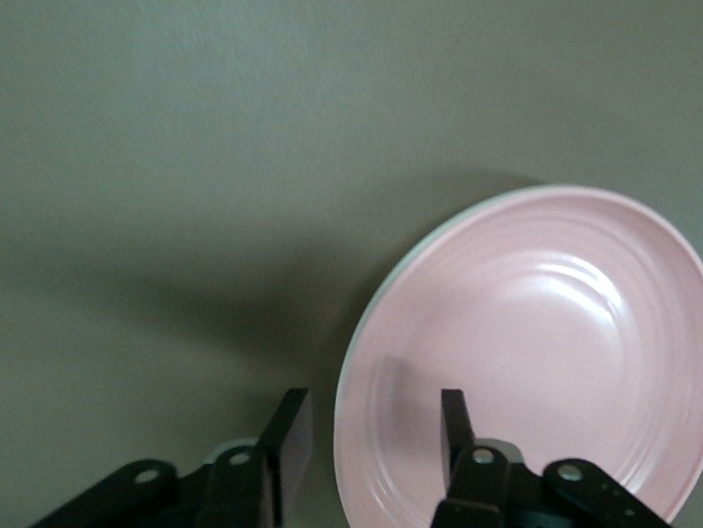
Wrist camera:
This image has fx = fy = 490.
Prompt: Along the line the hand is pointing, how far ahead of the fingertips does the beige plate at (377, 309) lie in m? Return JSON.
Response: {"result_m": 0.037}

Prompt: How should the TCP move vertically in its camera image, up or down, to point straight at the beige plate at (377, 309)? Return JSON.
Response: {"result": "up"}

